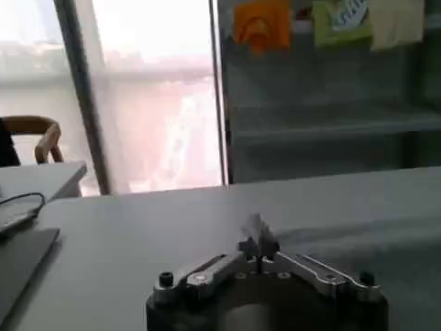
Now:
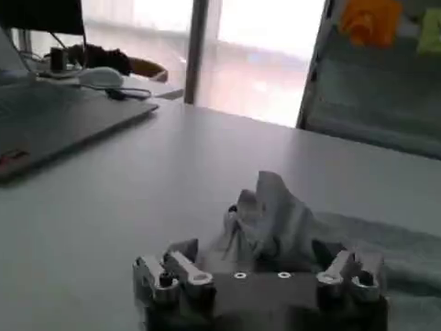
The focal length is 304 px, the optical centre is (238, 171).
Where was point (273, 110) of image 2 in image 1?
[190, 128]
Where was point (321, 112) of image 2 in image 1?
[239, 125]
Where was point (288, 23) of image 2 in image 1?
[176, 36]
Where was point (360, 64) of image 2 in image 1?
[263, 63]
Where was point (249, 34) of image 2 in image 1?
[138, 57]
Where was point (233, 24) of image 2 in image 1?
[116, 50]
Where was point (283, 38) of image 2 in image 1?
[176, 52]
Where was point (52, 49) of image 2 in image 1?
out of view
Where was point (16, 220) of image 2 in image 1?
out of view
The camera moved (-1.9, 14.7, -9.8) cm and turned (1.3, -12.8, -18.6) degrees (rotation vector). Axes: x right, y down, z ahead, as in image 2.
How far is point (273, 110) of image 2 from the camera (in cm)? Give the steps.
Same point in image 1: (190, 128)
Lens distortion: small
Corrected for the turn = (190, 128) rotated by (-1.3, 12.8, 18.6) degrees = (272, 133)
Disparity in y = 133 - 110 = 23 px
Pixels from centre = 133 - 171 = -38 px
Depth = (focal length × move down - pixels from centre × move ahead) / disparity = (304 × 14.7 - (-38) × (-9.8)) / 23 = (4468.8 - 372.4) / 23 = 4096.4 / 23 = 178.1 cm
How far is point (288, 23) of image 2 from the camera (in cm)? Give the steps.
Same point in image 1: (176, 36)
Lens distortion: small
Corrected for the turn = (176, 36) rotated by (-1.3, 12.8, 18.6) degrees = (288, 43)
Disparity in y = 43 - 23 = 20 px
Pixels from centre = 43 - 171 = -128 px
Depth = (focal length × move down - pixels from centre × move ahead) / disparity = (304 × 14.7 - (-128) × (-9.8)) / 20 = (4468.8 - 1254.4) / 20 = 3214.4 / 20 = 160.7 cm
